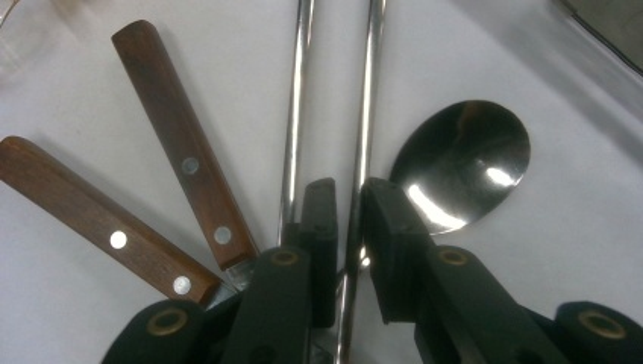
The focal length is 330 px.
<question>Estimate the true distance between pixel (622, 81) and pixel (366, 103). No need to be exact. Tell me briefly.</question>
<answer>Estimated: 0.09 m.</answer>
<question>Camera-to-pixel (237, 302) range? No need to be exact. Tell me briefly.</question>
<answer>About 0.07 m from the camera.</answer>
<question>does pixel (196, 207) sit further than 0.07 m away from the lens</question>
<answer>yes</answer>
<question>What distance is pixel (366, 103) from the camera at? No need to be exact. Tell me briefly.</question>
<answer>Depth: 0.12 m.</answer>
<question>Let me know the depth of pixel (473, 17). No need to be exact. Tell me briefly.</question>
<answer>About 0.12 m from the camera.</answer>
